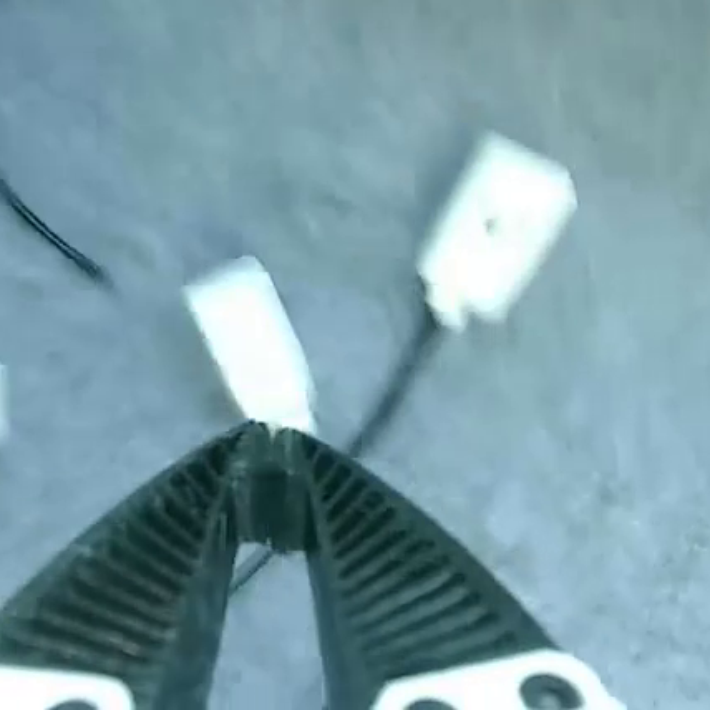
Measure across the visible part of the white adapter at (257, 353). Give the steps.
Physical size: about 2.8 cm
Edges: (219, 371), (296, 336)
Size in pixels = sqrt((296 - 219)^2 + (371 - 336)^2) = 85 px
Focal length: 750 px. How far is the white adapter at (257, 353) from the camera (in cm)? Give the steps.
Depth = focal length * physical size / size in pixels = 750 * 2.8 / 85 = 24.7 cm
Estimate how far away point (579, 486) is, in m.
0.254
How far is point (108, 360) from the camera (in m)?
0.256
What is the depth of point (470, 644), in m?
0.083
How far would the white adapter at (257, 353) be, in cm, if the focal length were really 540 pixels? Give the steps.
Depth = focal length * physical size / size in pixels = 540 * 2.8 / 85 = 17.8 cm
